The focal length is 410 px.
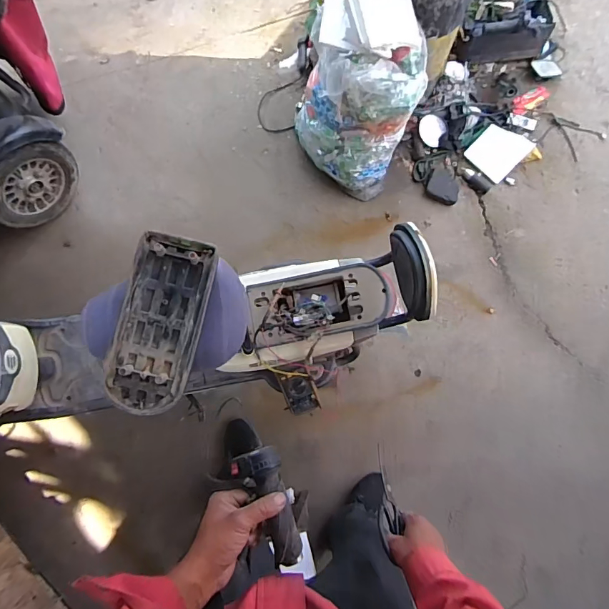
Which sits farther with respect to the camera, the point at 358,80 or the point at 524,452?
the point at 524,452

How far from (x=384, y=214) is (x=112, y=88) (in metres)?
1.219

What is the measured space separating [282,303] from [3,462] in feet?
3.785

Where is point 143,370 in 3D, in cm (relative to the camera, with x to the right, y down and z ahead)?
(-26.6, 10.9, 67.0)

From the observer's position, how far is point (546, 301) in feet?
4.625

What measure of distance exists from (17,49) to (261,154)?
0.812 m

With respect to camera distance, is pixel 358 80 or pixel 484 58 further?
pixel 484 58

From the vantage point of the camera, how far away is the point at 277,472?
1.747ft

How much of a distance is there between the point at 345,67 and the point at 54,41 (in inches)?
52.48

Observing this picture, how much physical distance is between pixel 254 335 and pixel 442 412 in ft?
2.532

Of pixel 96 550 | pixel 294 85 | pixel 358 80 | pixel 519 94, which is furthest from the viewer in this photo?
pixel 294 85

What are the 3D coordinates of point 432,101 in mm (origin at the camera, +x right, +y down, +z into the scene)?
(477, -757, 1518)

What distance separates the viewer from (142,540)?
1.301 meters

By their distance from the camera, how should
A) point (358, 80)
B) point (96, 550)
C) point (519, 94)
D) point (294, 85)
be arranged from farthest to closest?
point (294, 85) → point (519, 94) → point (96, 550) → point (358, 80)

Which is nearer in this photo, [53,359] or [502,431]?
[53,359]

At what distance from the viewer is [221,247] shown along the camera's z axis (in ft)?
5.110

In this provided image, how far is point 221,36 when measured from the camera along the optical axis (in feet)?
5.405

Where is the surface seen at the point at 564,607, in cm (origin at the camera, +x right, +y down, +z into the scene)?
(73.8, 86.2, 115.4)

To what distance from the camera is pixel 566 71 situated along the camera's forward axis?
4.942 ft

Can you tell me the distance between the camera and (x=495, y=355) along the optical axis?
1404 mm

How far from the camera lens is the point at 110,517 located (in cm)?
132.3

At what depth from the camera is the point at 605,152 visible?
145.5 centimetres

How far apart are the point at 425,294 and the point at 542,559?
1.049 metres
